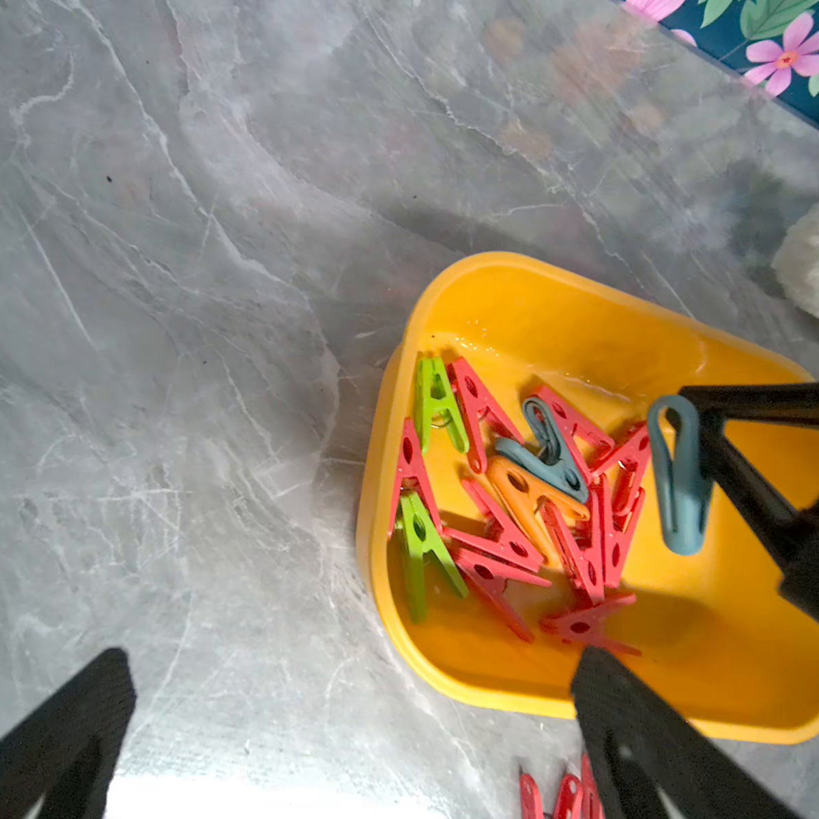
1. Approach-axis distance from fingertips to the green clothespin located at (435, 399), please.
14.9 centimeters
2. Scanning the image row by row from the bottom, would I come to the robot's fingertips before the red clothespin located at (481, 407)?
Yes
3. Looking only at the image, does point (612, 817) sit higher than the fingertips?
No
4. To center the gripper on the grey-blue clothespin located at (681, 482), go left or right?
Right
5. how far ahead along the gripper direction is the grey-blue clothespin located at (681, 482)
6.8 centimeters
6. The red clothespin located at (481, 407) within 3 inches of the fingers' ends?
No
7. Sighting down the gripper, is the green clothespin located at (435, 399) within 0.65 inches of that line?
No
